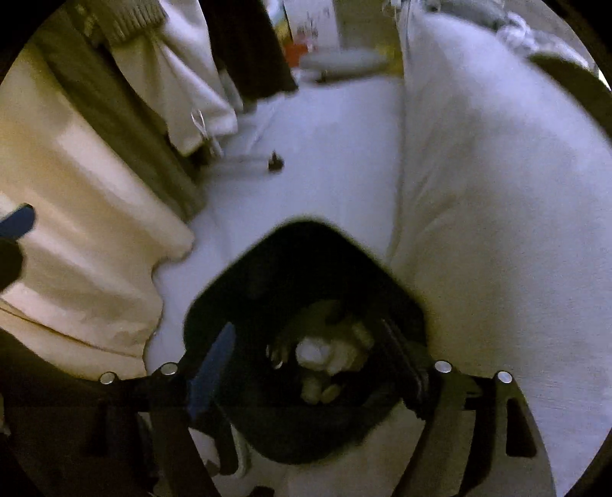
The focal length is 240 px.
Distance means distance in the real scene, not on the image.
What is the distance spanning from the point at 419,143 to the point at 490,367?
368 millimetres

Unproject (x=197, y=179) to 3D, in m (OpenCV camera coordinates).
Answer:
(-0.378, -0.273, 0.726)

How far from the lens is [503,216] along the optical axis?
10.3 cm

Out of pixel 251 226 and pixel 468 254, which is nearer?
pixel 468 254

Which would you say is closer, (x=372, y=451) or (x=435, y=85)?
(x=372, y=451)

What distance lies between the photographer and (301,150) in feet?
2.345

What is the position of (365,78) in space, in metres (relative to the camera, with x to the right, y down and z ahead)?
(0.293, -0.895, 0.895)

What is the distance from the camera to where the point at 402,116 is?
2.355 feet

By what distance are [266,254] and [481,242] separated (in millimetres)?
221

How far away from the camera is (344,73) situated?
861 mm

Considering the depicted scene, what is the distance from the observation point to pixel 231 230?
0.632 meters

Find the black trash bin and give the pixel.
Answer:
[306,268]

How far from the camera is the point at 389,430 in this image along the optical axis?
0.458 ft

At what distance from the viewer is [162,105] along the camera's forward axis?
1.031 ft

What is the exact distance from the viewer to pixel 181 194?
0.585 m

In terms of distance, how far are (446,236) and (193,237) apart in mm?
622

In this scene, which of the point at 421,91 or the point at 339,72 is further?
the point at 339,72

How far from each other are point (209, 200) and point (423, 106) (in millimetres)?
654
